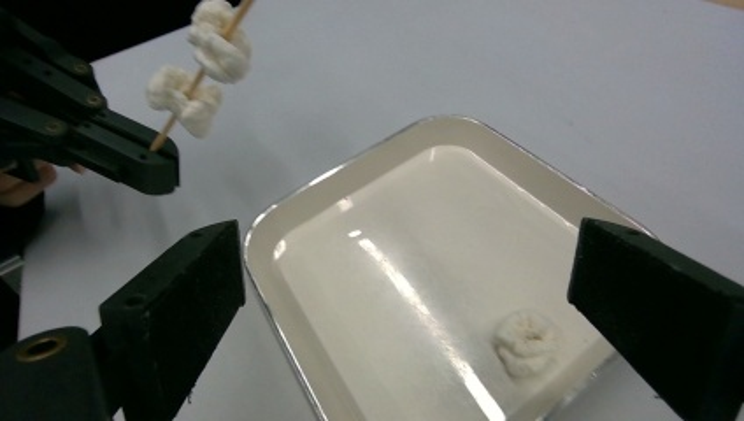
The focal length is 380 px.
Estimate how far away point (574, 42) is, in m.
0.285
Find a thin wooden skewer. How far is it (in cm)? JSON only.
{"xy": [228, 30], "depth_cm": 13.6}
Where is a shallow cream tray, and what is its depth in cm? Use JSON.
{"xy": [420, 244], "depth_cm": 19.3}
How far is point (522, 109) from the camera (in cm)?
24.7
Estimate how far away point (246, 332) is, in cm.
18.1
